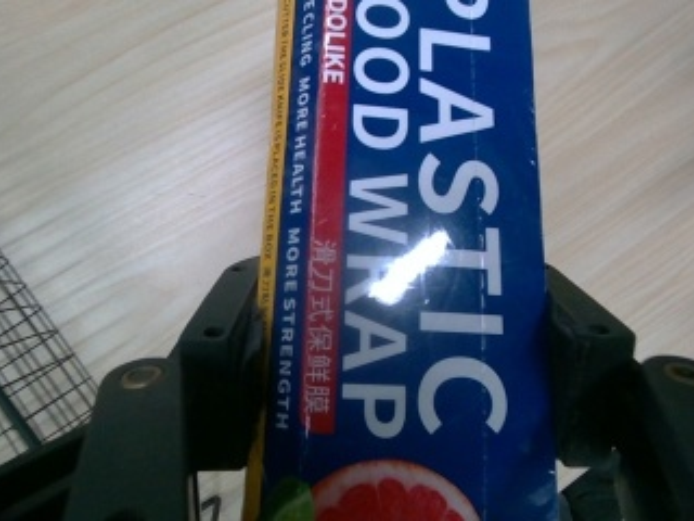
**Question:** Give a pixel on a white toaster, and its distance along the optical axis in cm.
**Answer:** not in frame

**Question:** quick q: the long blue plastic-wrap box at column 423, row 218 under 20 cm from the cam? Return a boolean.
**Answer:** true

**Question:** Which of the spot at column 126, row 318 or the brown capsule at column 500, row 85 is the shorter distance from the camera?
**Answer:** not in view

